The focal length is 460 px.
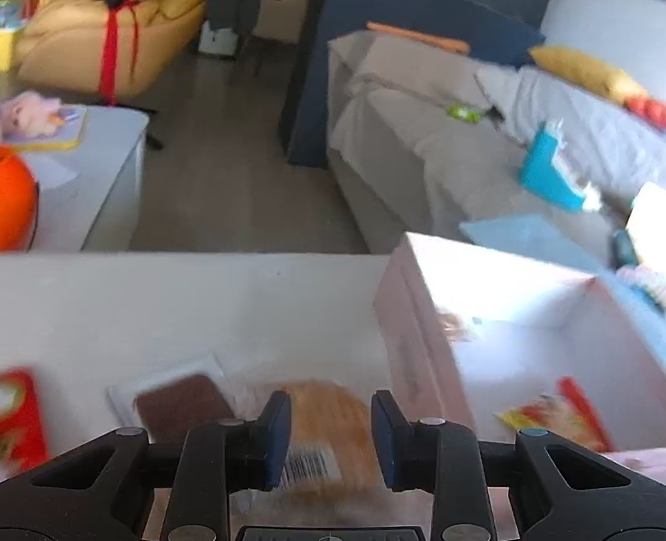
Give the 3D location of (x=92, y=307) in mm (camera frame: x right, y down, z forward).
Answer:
(-161, 24, 281)

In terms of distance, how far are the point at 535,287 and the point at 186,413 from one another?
293mm

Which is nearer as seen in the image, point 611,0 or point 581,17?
point 611,0

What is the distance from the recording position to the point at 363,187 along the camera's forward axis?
1454 mm

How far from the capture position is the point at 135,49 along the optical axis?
1.417 m

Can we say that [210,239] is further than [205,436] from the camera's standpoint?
Yes

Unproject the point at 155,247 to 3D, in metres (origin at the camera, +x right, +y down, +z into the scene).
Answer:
(-0.509, -0.069, 1.264)

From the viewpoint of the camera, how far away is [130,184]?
0.845 m

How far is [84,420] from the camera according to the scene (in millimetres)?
213

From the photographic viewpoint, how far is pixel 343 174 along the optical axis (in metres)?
1.665

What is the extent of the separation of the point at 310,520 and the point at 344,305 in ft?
0.650

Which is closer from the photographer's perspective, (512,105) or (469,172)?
(469,172)

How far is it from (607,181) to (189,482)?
4.674ft

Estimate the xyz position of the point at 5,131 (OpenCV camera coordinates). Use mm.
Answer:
(-595, -260, 667)

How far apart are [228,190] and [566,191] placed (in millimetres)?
1138

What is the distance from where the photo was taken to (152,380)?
24.9 centimetres

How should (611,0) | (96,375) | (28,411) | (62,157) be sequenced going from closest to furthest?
(28,411) → (96,375) → (62,157) → (611,0)

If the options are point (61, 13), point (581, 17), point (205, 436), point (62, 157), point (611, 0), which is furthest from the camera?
point (581, 17)

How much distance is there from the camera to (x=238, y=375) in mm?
271

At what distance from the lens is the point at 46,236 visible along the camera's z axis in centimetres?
52.0

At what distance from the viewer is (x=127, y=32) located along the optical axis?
1352 millimetres

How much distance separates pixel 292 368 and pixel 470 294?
0.164 meters

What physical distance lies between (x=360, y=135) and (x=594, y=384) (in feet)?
4.163
